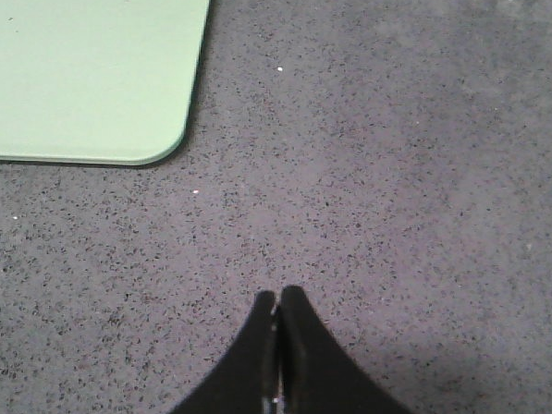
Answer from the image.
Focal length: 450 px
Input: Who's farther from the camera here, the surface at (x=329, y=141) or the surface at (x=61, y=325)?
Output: the surface at (x=329, y=141)
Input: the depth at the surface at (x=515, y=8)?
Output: around 17.4 inches
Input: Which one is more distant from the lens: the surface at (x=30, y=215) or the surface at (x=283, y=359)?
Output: the surface at (x=30, y=215)
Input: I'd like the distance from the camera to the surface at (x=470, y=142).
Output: around 13.9 inches
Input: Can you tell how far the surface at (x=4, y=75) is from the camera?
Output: around 15.0 inches
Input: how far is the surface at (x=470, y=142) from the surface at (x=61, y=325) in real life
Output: around 12.3 inches
